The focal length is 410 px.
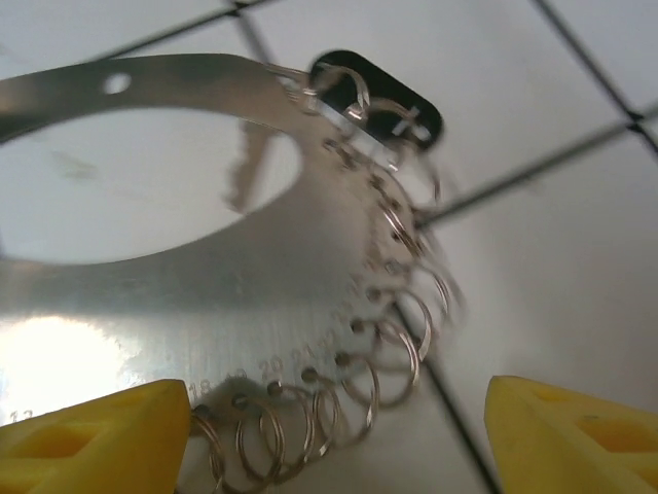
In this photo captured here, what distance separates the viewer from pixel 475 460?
105mm

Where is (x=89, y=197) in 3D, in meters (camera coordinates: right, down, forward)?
(-0.073, -0.017, 0.123)

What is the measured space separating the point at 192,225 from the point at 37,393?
0.061m

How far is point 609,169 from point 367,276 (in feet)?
0.280

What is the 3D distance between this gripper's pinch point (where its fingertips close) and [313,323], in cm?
2.6

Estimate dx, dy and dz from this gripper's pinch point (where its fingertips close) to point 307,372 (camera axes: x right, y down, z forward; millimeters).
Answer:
(-8, -2, 17)

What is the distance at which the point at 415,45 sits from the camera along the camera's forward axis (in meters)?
0.140

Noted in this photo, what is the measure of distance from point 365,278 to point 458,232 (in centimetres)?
3.1

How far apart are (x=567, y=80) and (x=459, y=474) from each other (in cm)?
12.9

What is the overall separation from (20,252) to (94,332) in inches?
1.36

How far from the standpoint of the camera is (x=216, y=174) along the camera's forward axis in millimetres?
126

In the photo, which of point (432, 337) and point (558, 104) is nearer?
point (432, 337)

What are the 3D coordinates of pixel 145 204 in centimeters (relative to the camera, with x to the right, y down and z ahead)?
(-5.6, -1.4, 12.3)

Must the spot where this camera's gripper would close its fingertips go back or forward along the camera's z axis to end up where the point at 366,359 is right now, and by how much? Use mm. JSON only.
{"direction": "forward", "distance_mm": 18}

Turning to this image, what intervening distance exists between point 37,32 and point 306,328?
0.138 meters

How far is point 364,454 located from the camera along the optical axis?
0.344 ft

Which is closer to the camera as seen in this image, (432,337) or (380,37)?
(432,337)

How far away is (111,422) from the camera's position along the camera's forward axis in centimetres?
7.0

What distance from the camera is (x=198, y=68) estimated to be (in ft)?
0.447

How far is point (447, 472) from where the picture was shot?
0.104 metres

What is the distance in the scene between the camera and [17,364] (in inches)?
4.33

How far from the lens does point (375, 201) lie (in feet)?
0.406

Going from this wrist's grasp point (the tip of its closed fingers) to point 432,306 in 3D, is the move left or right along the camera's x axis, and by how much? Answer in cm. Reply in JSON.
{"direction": "right", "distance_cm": 2.7}

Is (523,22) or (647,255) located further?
(523,22)

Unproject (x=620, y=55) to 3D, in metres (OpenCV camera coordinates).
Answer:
(0.101, -0.068, 0.139)
